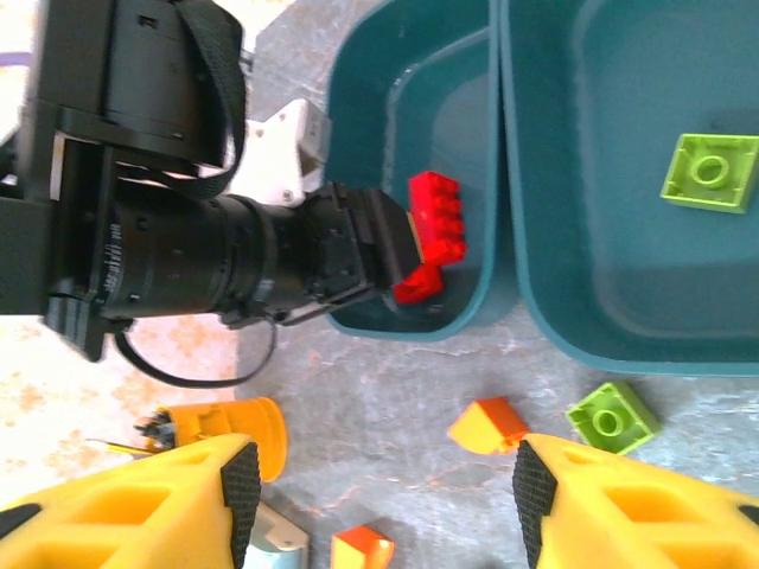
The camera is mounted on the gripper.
Query: Is the sorted green brick at (712, 172)'s pixel x-coordinate less than half the image width?
Result: no
Query: If my eyes are on the sorted green brick at (712, 172) and I'm where the camera is, should I glance left or right to spot the orange wedge brick at (485, 426)?
Result: left
